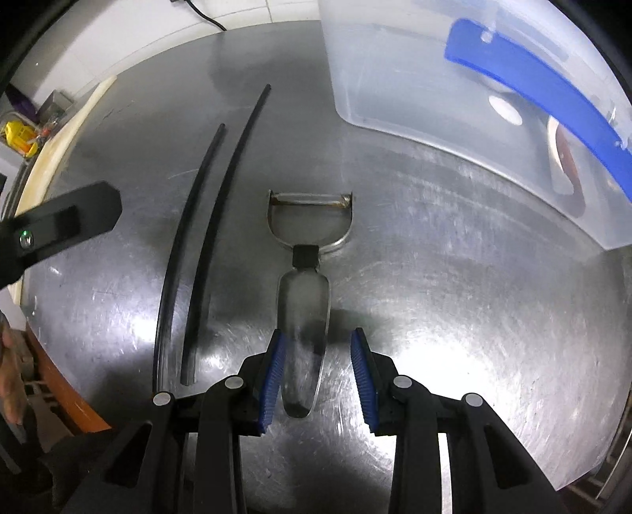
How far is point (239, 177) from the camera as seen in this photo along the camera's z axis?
0.656 feet

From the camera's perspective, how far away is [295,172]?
19.7 centimetres

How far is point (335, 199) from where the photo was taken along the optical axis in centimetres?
18.9

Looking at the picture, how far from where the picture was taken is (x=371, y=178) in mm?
191

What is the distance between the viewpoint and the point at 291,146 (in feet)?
0.664

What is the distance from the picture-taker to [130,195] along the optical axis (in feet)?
0.685

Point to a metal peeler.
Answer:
[304, 301]

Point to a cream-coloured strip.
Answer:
[67,130]

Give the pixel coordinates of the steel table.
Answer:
(455, 301)

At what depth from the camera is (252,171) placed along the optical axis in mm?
200
